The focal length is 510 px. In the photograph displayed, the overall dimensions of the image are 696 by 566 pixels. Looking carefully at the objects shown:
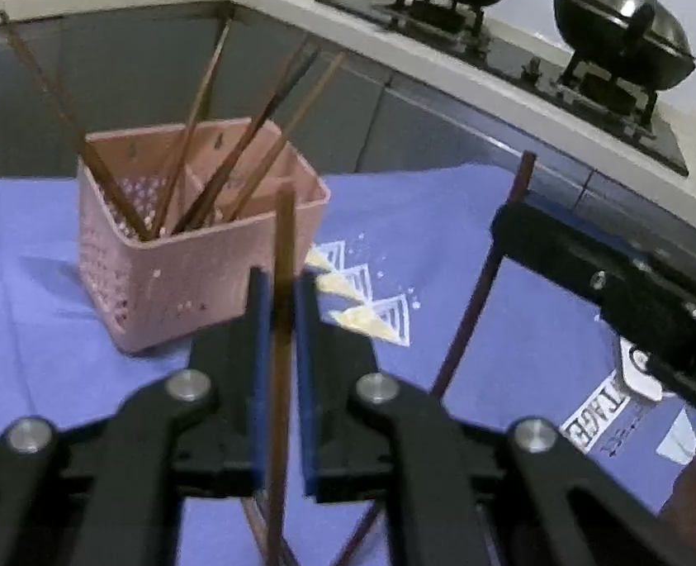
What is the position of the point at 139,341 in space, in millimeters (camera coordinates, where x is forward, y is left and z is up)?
(322, 137, -44)

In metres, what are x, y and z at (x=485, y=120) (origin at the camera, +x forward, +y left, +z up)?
(0.760, -0.224, 0.248)

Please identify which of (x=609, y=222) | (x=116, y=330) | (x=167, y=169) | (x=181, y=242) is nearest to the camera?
(x=181, y=242)

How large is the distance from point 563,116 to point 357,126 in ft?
1.193

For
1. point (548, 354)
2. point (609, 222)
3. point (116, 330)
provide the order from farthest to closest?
point (609, 222) > point (548, 354) > point (116, 330)

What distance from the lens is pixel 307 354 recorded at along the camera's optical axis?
0.093m

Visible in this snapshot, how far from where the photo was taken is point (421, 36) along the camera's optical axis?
82.0 cm

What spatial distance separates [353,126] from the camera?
0.880 meters

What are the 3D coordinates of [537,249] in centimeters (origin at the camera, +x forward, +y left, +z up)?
(14.7, -5.7, 0.8)

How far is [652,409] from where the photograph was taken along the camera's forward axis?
0.459 m

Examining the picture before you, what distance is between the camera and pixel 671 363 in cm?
10.8

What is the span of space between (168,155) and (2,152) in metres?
0.502

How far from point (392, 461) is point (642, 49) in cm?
87.4

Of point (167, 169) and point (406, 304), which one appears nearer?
point (167, 169)

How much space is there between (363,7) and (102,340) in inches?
32.82

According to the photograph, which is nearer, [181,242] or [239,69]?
[181,242]

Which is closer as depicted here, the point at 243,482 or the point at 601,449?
the point at 243,482

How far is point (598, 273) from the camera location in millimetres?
134

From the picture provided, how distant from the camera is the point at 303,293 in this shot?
0.110m

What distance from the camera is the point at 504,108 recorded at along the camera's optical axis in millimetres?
727

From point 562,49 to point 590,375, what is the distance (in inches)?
36.85

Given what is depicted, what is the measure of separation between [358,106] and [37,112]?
54.7 centimetres

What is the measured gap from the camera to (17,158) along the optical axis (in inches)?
26.18
